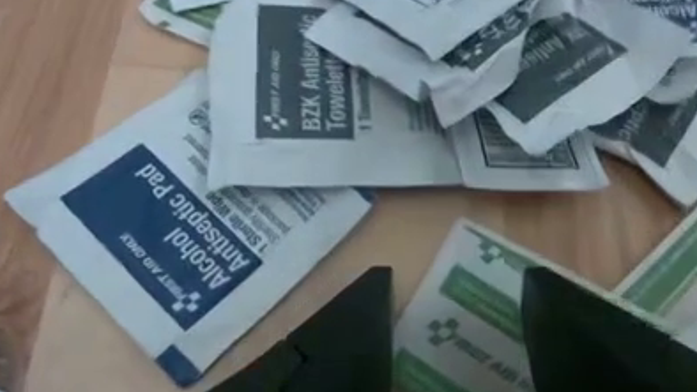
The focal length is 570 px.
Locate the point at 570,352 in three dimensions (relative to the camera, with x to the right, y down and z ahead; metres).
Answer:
(0.032, 0.023, 0.080)

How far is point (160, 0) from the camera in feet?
0.455

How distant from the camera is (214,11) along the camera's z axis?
0.138 meters

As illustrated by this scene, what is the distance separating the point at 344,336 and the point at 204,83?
0.244 ft

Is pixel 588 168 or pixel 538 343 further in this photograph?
pixel 588 168

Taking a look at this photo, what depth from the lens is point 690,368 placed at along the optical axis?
0.063 meters

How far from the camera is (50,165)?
120mm

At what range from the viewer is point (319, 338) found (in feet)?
0.247

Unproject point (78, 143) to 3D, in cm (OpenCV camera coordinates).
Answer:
(-5.4, -1.1, 12.2)

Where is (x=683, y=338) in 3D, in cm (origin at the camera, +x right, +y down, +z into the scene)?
(6.7, 2.9, 10.7)

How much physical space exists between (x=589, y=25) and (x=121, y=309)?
0.113 m

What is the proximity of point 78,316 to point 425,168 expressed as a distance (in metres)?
0.070

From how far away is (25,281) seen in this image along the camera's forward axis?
0.110 metres

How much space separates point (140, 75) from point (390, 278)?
0.238 feet

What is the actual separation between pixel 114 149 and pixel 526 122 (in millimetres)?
83

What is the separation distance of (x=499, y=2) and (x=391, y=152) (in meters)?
0.039

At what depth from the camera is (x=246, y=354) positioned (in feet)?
0.346

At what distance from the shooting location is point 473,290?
110 mm

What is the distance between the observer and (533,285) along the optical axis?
9.7cm

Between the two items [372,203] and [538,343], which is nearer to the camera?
[538,343]

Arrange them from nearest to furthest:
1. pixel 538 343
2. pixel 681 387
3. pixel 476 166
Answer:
pixel 681 387
pixel 538 343
pixel 476 166

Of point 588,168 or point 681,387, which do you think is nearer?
point 681,387

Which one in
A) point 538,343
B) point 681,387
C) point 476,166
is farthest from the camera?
point 476,166
